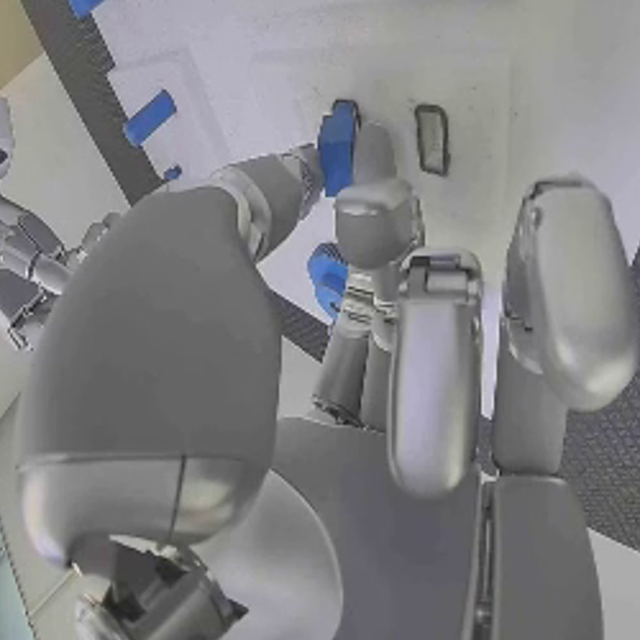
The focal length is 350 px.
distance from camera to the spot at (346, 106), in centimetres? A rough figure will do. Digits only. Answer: 12
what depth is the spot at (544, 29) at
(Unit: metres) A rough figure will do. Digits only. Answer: 0.07
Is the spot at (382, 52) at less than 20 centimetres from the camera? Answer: Yes
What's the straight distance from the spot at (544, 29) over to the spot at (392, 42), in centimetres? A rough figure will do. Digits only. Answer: 5
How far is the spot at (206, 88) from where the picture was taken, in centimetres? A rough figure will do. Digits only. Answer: 18
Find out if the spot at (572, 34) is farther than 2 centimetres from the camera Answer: Yes
